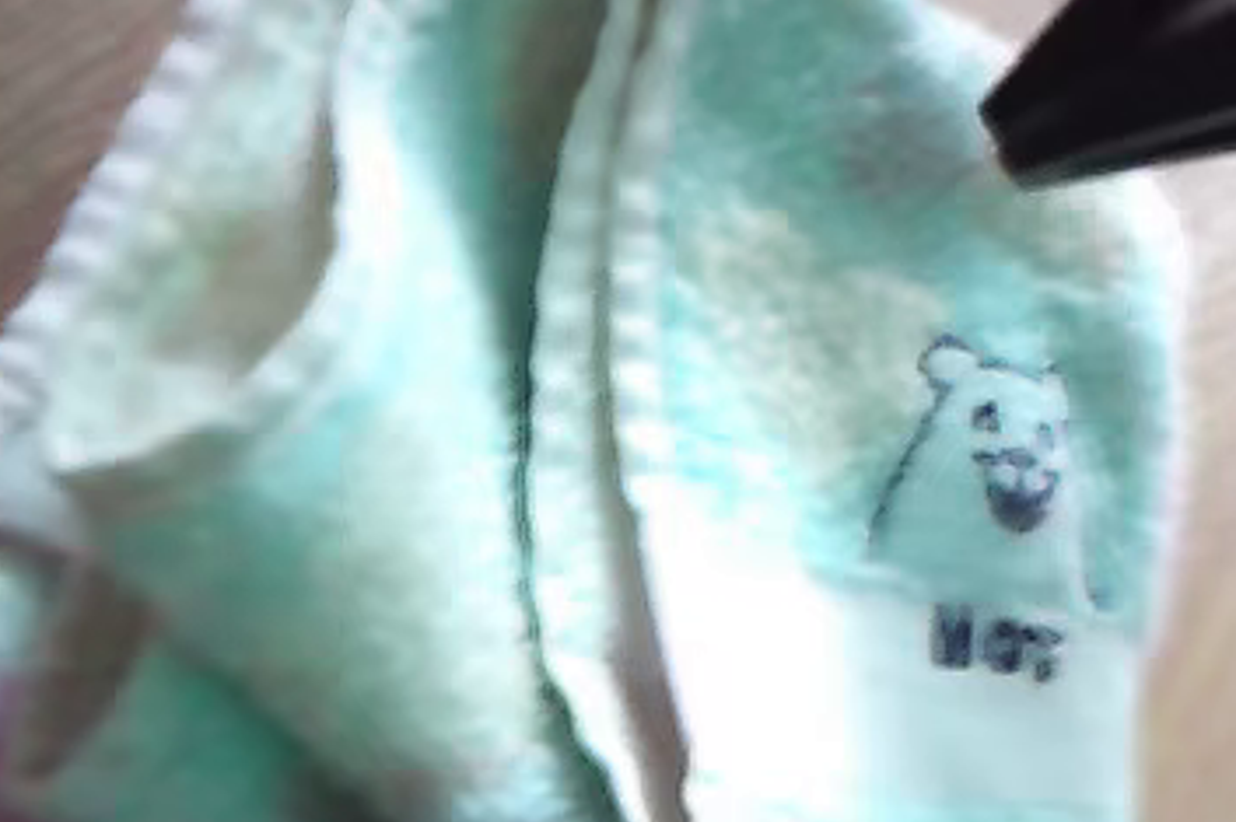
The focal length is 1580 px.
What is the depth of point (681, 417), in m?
0.15
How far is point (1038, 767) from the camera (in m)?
0.17
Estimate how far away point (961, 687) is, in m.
0.17
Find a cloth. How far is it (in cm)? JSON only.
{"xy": [572, 411], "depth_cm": 14.5}
